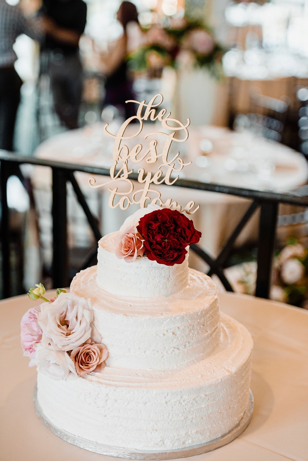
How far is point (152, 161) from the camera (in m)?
1.268
